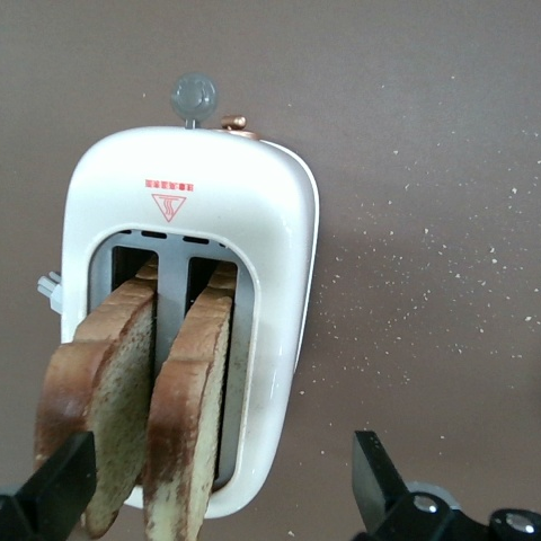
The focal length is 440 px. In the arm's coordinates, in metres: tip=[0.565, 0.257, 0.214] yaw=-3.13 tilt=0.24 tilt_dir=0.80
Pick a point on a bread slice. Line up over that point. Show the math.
Bread slice: at (185, 411)
Spot straight below the gripper: (253, 366)
Gap right in the picture ≈ -0.014 m
Gap up in the picture ≈ 0.013 m, ignoring height (the point only appears below the landing spot because of the viewpoint)
Picture right, in the arm's axes = (cos(yaw), sin(yaw)) = (cos(-3.13), sin(-3.13)) = (-1.000, -0.012)
Picture up, in the arm's axes = (-sin(yaw), cos(yaw)) = (0.012, -1.000)
Move = gap right × picture right + gap up × picture up = -0.014 × (-1.000, -0.012) + 0.013 × (0.012, -1.000) = (0.014, -0.013) m
Goal = tip + move = (0.565, 0.257) + (0.014, -0.013) = (0.579, 0.244) m
Distance to move = √(0.014² + (-0.013)²) = 0.019 m
Lined up to begin with (within 0.02 m)? 0.019 < 0.02, so yes
